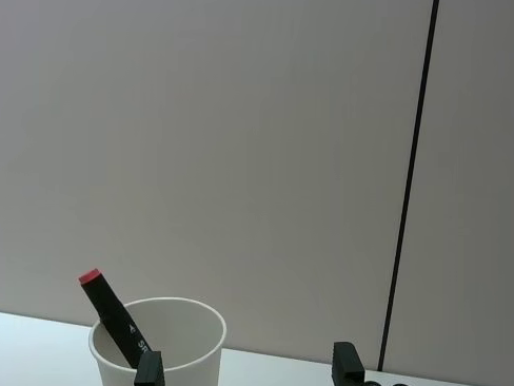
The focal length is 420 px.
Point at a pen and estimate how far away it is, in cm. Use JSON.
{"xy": [118, 321], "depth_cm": 28.1}
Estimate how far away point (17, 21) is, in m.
0.378
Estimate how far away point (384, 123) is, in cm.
33.3
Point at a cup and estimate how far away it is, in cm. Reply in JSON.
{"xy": [183, 328], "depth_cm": 31.4}
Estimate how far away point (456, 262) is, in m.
0.358
